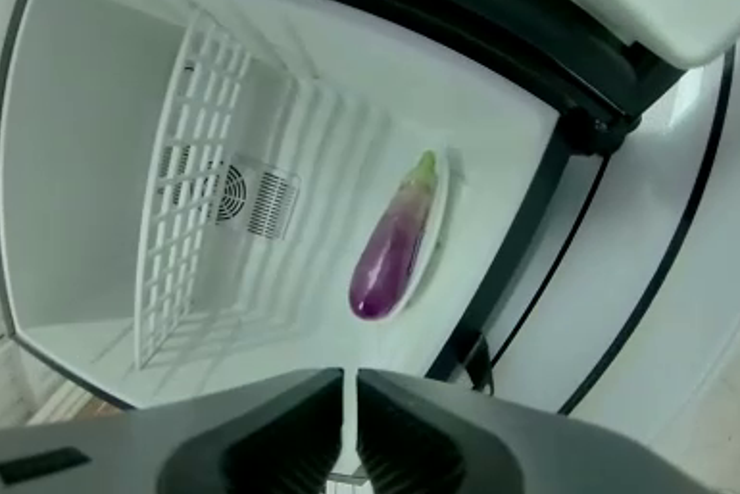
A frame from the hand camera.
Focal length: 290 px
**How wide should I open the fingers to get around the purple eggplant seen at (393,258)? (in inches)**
1.8 inches

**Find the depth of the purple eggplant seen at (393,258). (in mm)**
260 millimetres

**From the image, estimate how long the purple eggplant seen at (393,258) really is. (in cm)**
17.4 centimetres

